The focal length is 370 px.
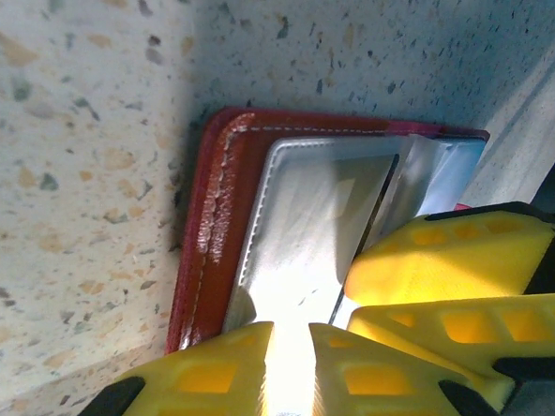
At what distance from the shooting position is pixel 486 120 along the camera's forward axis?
0.174 metres

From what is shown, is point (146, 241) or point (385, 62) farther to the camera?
point (385, 62)

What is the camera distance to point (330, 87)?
80mm

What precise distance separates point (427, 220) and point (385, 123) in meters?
0.050

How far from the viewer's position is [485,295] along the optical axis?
117 mm

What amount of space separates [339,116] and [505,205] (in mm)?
83

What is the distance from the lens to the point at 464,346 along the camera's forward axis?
7.9cm

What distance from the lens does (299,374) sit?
145 mm

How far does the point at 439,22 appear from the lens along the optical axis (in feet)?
0.326

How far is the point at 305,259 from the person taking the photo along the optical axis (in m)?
0.099

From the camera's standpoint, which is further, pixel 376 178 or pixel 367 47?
pixel 376 178

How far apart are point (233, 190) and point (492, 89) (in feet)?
0.478

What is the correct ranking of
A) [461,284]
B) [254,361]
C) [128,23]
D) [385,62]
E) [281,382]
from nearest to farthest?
1. [128,23]
2. [254,361]
3. [385,62]
4. [461,284]
5. [281,382]

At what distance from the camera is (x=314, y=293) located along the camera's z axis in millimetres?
114

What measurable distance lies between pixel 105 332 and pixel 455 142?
0.131 meters

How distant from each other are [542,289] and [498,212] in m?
0.028

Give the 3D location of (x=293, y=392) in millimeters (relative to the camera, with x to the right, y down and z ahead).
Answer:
(7, 76, 150)

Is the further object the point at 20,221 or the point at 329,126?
the point at 329,126

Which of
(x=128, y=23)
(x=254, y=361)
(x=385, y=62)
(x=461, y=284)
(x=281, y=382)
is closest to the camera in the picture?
(x=128, y=23)

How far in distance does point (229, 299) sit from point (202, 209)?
0.027m

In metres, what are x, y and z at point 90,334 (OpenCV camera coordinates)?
(-0.034, 0.023, 0.066)

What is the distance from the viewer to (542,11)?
15.6 centimetres

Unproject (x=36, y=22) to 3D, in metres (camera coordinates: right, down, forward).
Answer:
(-0.026, -0.020, 0.040)
